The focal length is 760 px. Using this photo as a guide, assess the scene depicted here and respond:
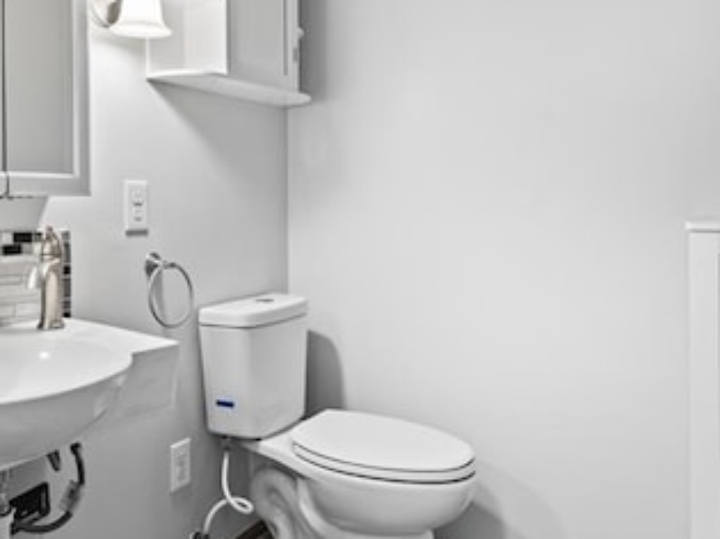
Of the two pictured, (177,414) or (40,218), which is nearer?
(40,218)

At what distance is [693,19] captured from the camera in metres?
1.94

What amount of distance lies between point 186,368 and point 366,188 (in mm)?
780

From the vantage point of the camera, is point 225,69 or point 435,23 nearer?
point 225,69

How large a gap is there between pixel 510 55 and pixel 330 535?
4.40ft

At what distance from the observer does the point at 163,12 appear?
1833 mm

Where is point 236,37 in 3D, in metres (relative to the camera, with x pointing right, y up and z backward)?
(-0.32, 0.61, -1.92)

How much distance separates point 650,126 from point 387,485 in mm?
1079

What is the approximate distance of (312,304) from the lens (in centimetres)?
248

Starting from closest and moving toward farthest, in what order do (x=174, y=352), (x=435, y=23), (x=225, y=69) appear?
(x=174, y=352)
(x=225, y=69)
(x=435, y=23)

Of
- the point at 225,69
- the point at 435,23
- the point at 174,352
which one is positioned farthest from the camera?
the point at 435,23

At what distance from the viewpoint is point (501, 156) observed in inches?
85.2

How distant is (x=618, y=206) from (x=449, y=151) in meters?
0.46

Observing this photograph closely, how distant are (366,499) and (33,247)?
94 centimetres

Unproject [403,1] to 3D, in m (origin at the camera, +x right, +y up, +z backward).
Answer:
(0.12, 0.80, -2.24)

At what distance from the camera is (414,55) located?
224cm

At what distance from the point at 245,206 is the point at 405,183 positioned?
48cm

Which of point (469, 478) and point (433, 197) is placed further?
point (433, 197)

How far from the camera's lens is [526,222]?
215cm

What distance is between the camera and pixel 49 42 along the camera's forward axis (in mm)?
1499

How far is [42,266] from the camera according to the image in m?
1.45

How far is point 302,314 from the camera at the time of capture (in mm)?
2246

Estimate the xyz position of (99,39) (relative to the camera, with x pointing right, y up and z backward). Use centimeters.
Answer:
(-61, 54, -166)
